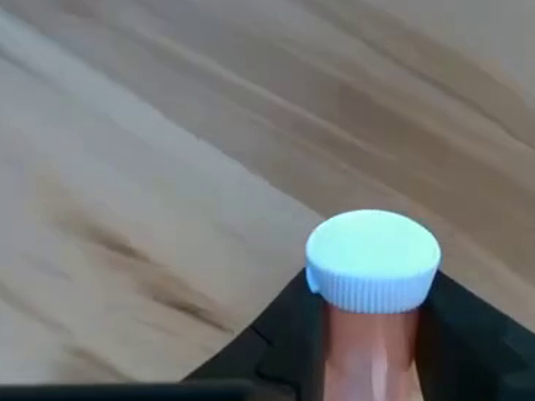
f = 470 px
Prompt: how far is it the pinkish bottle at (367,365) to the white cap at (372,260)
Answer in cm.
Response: 2.1cm

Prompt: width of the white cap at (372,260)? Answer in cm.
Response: 2.5cm

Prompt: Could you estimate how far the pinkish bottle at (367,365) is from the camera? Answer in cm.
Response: 9.2cm

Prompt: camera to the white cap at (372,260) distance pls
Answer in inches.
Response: 3.5in

